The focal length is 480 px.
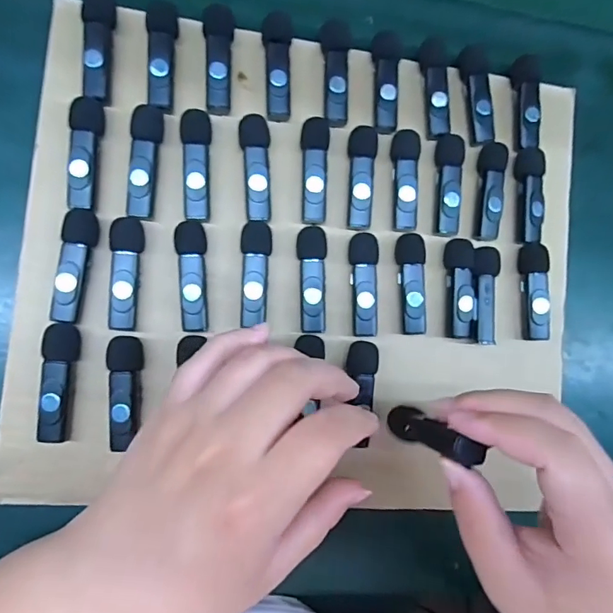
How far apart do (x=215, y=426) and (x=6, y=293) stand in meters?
0.173

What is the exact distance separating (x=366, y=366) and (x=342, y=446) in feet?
0.369

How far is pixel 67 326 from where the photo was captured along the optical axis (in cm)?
27.1

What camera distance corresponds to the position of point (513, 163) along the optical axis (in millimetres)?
329

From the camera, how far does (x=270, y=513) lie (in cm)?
16.7

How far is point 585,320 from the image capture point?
0.337 metres

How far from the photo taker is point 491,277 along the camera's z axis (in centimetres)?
31.0

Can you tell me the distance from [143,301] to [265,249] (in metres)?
0.079

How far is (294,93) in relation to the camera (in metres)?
0.304

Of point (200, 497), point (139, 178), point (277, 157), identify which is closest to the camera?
point (200, 497)

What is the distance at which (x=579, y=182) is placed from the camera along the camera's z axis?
1.110 feet

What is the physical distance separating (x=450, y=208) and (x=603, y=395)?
0.176m

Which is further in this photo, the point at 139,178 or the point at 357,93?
the point at 357,93

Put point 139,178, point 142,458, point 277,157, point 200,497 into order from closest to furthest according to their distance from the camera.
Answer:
point 200,497 → point 142,458 → point 139,178 → point 277,157

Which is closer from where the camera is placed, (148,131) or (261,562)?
(261,562)

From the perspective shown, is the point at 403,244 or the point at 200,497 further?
the point at 403,244

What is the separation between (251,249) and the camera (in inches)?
11.39

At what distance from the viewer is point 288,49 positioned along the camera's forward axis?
299 mm

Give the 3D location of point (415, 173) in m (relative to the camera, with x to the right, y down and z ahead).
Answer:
(0.070, -0.086, 0.307)

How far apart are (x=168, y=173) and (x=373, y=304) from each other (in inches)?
5.94

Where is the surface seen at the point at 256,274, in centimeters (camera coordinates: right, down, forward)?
(-3.0, -2.0, 28.6)

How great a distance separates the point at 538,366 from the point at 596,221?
0.113 m

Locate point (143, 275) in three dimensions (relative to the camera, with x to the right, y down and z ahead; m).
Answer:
(-0.097, -0.019, 0.283)
